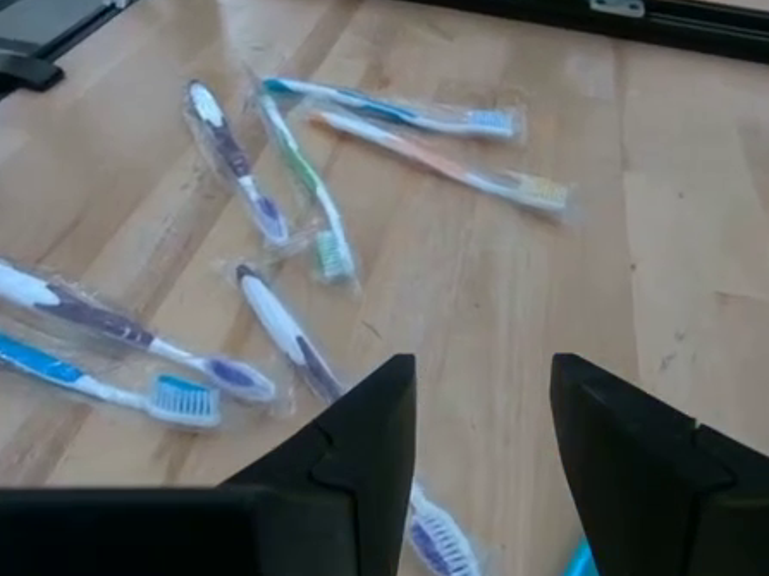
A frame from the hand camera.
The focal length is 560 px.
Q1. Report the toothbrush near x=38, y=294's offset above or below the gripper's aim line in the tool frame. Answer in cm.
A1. The up/down offset of the toothbrush near x=38, y=294 from the tool axis, in the gripper frame, is 4.1 cm down.

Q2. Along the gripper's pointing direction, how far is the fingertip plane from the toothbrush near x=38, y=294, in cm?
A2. The forward offset of the toothbrush near x=38, y=294 from the gripper's fingertips along the approach axis is 14.1 cm.

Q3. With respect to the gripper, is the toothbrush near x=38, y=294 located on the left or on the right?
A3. Horizontally, the toothbrush near x=38, y=294 is offset from the gripper to the left.

